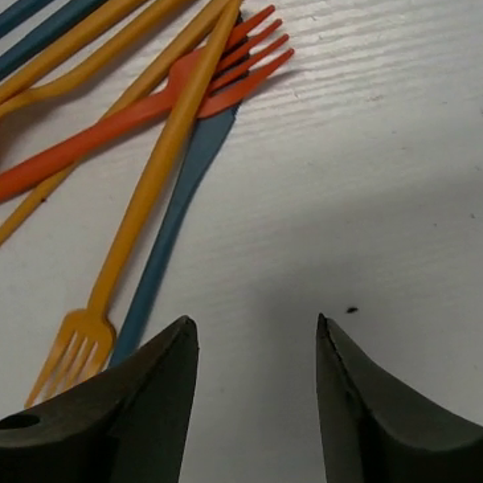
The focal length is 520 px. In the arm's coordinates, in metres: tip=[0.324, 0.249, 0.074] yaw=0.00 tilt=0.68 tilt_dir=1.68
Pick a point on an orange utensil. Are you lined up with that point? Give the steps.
Orange utensil: pixel (11, 183)
Where the gripper would land if it went straight down: (275, 284)
Gap right in the picture ≈ -0.100 m
Gap up in the picture ≈ 0.039 m
Picture right, in the arm's axes = (cos(yaw), sin(yaw)) = (cos(0.00), sin(0.00)) = (1.000, 0.000)
Picture up, in the arm's axes = (-sin(yaw), cos(yaw)) = (0.000, 1.000)
Move = gap right · picture right + gap up · picture up = -0.100 · (1.000, 0.000) + 0.039 · (0.000, 1.000) = (-0.100, 0.039) m
Target = tip + move = (0.324, 0.249) + (-0.100, 0.039) = (0.224, 0.288) m
Distance to move = √((-0.100)² + 0.039²) = 0.107 m
Lined up (within 0.02 m)? 0.107 ≥ 0.02, so no
